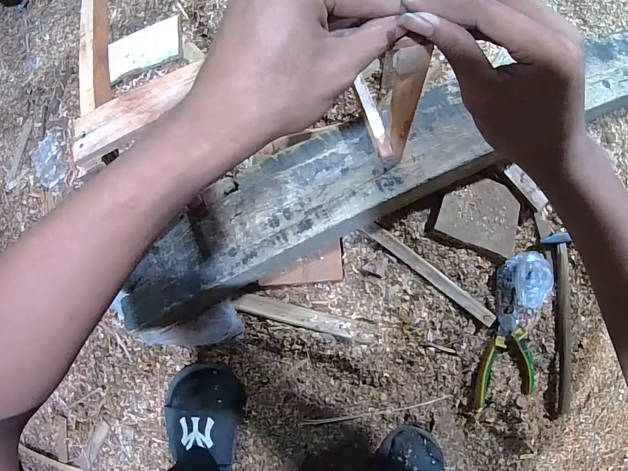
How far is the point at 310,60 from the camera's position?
0.166 meters

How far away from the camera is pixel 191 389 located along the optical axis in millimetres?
514

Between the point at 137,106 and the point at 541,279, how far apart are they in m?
0.533

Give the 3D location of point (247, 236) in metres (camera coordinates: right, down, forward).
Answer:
(-0.078, 0.001, 0.457)

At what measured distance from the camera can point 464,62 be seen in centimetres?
18.3

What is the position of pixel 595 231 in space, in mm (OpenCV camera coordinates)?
(169, -7, 193)

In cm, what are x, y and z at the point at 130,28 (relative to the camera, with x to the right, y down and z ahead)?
(-33.0, -37.2, 57.5)

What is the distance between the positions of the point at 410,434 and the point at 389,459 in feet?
0.163

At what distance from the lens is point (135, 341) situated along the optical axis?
0.555 meters

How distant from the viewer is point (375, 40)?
18.7 centimetres

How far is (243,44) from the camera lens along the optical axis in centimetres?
15.7

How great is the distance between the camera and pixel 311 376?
0.532 m

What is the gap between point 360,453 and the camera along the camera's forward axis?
0.512 meters

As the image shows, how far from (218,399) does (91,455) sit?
1.009 feet

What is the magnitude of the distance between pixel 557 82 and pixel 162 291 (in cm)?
45.4

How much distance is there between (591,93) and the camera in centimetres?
44.4

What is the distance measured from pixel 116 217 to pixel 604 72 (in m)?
0.654
